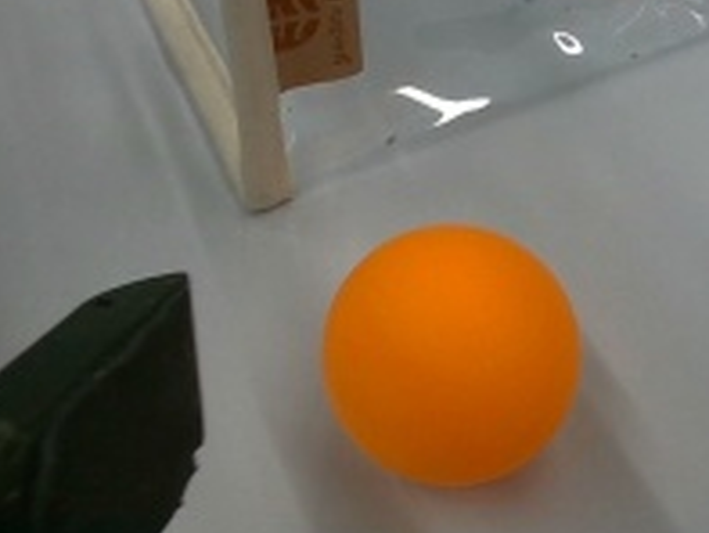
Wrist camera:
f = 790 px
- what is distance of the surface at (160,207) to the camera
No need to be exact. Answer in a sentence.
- Along the camera's viewing axis, the surface at (160,207) is 18 cm out.
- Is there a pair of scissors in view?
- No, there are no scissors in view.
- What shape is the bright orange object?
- Round, like a ball
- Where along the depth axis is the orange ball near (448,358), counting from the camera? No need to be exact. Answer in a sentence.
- Measured from the camera, the orange ball near (448,358) is 10 cm away.
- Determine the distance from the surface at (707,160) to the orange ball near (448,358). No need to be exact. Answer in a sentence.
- The actual distance between the surface at (707,160) and the orange ball near (448,358) is close to 9 cm.
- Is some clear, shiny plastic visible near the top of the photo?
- Yes, there is
